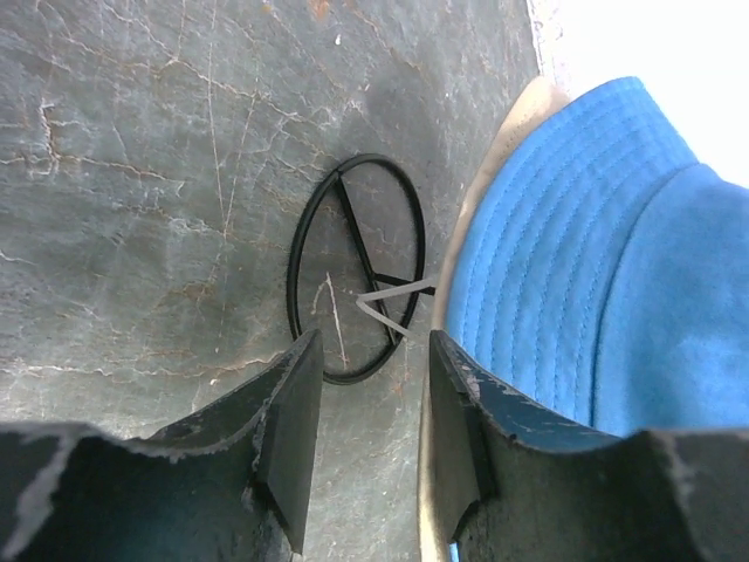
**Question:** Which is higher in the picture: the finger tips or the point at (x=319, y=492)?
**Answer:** the finger tips

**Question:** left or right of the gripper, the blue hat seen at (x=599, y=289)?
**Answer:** right

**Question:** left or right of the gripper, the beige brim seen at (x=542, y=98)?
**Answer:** right

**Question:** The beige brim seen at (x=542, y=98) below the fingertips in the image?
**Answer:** no

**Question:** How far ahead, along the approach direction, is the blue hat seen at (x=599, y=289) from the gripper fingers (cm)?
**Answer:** 1.8 cm

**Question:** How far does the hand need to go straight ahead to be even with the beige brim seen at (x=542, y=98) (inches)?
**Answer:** 3.8 in

